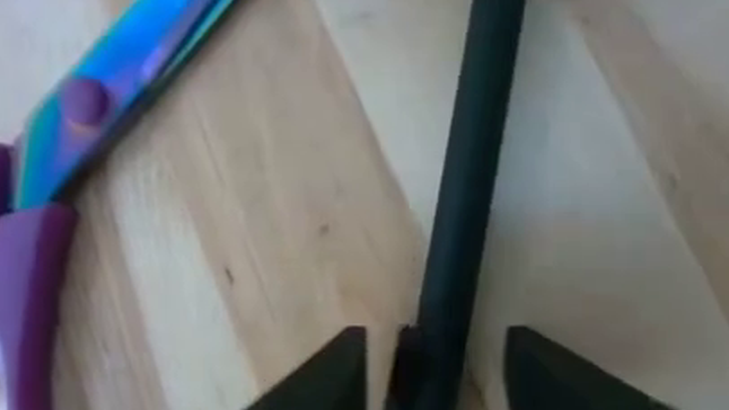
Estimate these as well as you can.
Tell me how far into the scene the black pen located at (456, 227) sits, measured from the camera. Answer in inches. Format: JSON
Answer: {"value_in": 4.2}
Give the two-axis move, ignoring depth, that centers the gripper on the black pen located at (456, 227). Answer in inches. Format: JSON Positive means left and down.
Answer: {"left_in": -0.1, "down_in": -0.9}
